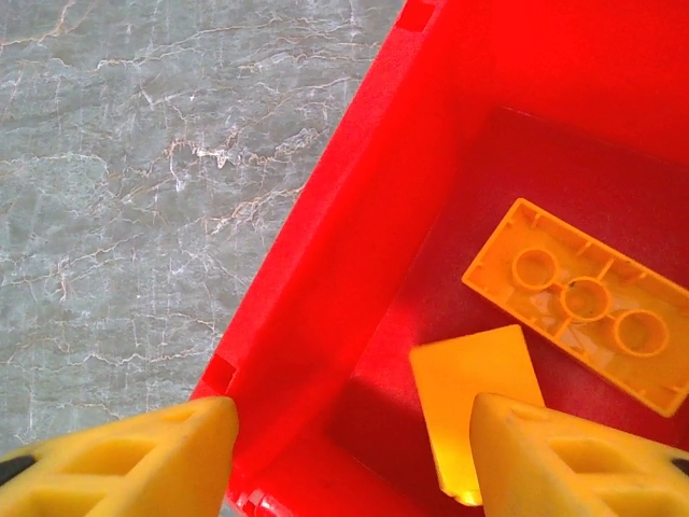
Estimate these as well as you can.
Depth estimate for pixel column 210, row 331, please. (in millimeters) That's 186 mm.
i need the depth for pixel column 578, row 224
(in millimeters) About 141 mm from the camera.
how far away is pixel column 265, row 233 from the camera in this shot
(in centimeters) The camera is 18.5 cm from pixel column 265, row 233.
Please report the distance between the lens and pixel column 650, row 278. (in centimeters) Roughly 11.3 cm.
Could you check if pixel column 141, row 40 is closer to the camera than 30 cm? yes
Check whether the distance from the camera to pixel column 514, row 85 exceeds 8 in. no
